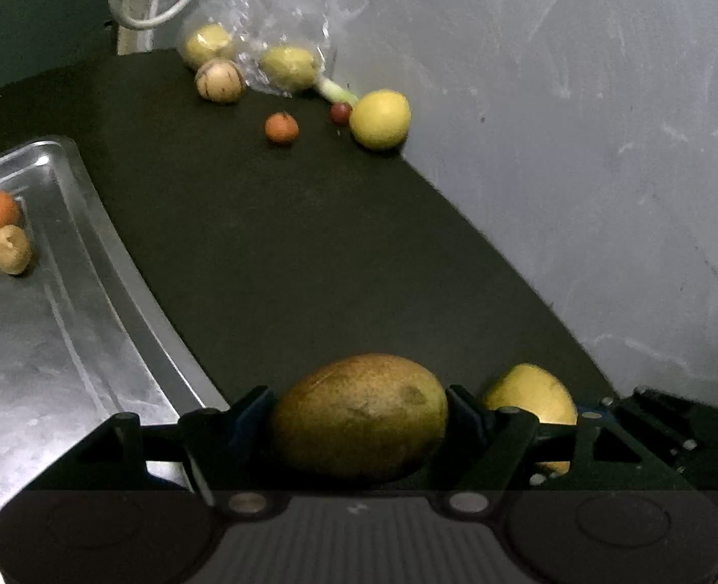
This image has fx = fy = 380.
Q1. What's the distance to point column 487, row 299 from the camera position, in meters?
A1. 0.293 m.

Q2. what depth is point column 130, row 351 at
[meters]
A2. 0.167 m.

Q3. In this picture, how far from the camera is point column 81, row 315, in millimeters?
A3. 165 mm.

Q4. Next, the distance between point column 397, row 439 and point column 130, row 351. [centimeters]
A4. 14.1 cm.

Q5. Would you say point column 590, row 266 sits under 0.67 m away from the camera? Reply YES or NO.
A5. YES.

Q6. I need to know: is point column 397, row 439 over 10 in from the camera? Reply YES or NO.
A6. NO.

